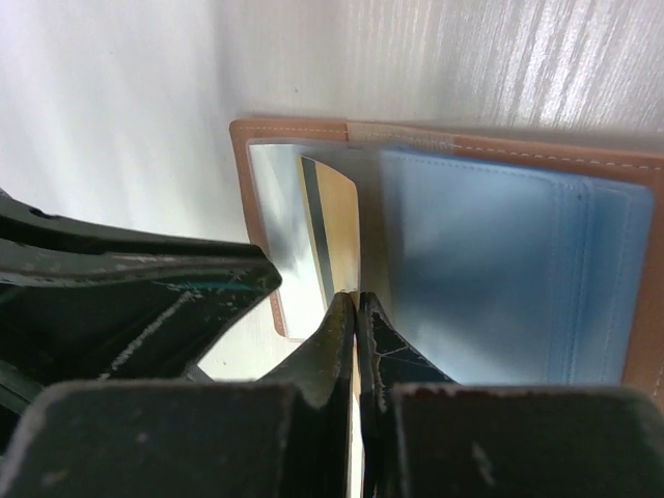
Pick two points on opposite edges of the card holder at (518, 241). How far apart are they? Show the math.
Physical size ≈ 7.1 cm
Edges: (388, 259), (635, 295)
Size in pixels = sqrt((635 - 388)^2 + (295 - 259)^2) = 250 px
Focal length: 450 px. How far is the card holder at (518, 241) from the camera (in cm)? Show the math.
Depth = focal length * physical size / size in pixels = 450 * 7.1 / 250 = 12.8 cm
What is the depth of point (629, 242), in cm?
10.2
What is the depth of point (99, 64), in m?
0.233
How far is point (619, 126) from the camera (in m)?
0.096
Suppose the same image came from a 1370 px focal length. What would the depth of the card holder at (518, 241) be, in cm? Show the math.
Depth = focal length * physical size / size in pixels = 1370 * 7.1 / 250 = 38.9 cm
